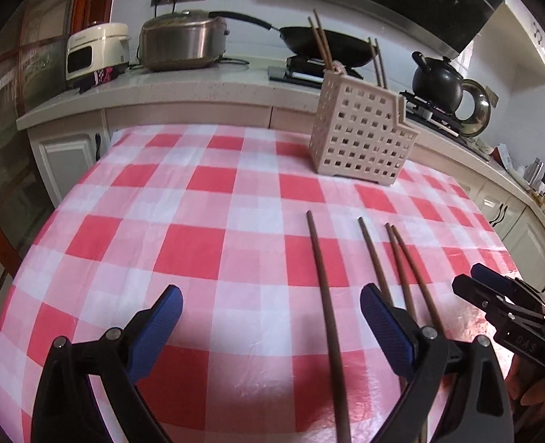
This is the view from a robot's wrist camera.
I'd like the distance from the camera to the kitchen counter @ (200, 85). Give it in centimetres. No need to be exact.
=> Somewhere near 33 centimetres.
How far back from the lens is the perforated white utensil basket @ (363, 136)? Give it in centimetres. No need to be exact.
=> Estimated at 27 centimetres.
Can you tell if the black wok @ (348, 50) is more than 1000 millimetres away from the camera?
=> No.
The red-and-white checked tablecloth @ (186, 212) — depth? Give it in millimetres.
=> Around 220 millimetres.
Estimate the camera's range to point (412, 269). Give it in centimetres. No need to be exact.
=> Somewhere near 21 centimetres.
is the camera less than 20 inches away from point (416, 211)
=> Yes.
